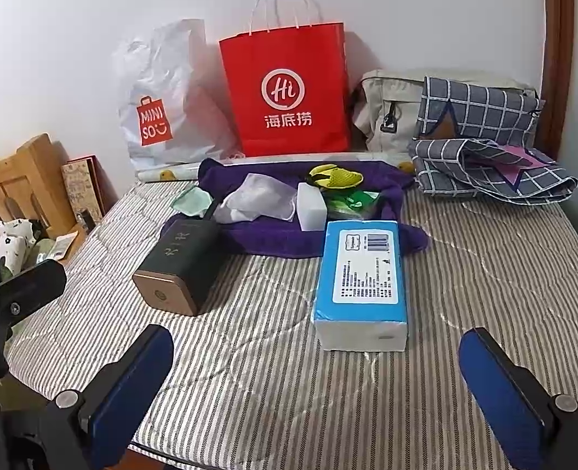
Q1. How far from the camera would you say the blue tissue pack near (362, 281) is, in cm? Round it.
A1. 34 centimetres.

Q2. How far from the camera would you say the point at (282, 34) is, in cm? Round it.
A2. 55 centimetres.

Q3. How far from the camera would you say the point at (80, 68) is, in cm? Round it.
A3. 75 centimetres.

